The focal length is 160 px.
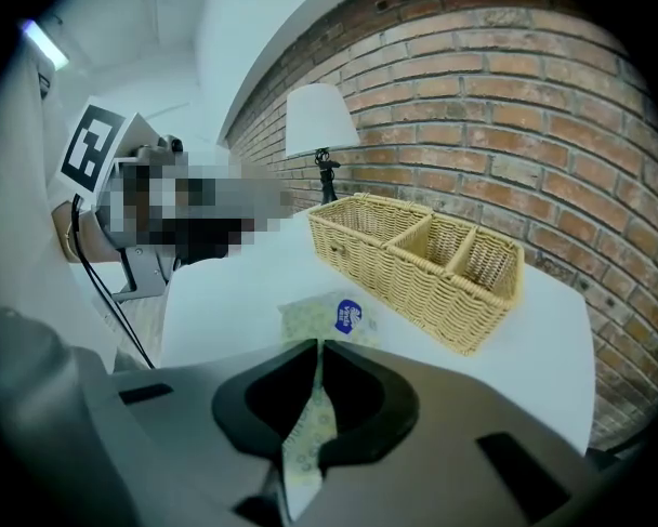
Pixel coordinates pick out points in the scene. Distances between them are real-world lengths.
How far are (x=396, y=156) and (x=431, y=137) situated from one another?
0.113 metres

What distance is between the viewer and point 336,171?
621 millimetres

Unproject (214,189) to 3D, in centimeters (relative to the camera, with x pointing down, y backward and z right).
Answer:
(-5.0, -9.2, -7.8)

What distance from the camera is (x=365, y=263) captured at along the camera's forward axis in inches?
8.39

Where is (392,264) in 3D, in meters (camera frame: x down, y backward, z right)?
(0.001, -0.174, 0.070)

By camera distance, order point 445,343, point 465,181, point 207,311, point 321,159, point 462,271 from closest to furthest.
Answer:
point 445,343 < point 462,271 < point 207,311 < point 465,181 < point 321,159

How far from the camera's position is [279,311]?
234 mm

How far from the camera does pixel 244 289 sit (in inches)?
11.19

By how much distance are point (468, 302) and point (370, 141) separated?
20.86 inches

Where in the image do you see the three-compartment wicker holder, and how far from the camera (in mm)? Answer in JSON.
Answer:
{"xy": [412, 265], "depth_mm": 150}

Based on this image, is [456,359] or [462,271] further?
[462,271]

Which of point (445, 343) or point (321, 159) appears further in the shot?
point (321, 159)

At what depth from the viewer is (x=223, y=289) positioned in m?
0.290

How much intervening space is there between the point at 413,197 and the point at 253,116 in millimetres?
1228

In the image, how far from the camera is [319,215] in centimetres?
30.3

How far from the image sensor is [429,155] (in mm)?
339

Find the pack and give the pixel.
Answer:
(331, 317)

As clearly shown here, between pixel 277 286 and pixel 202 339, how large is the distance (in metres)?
0.151

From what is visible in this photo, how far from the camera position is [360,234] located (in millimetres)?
195
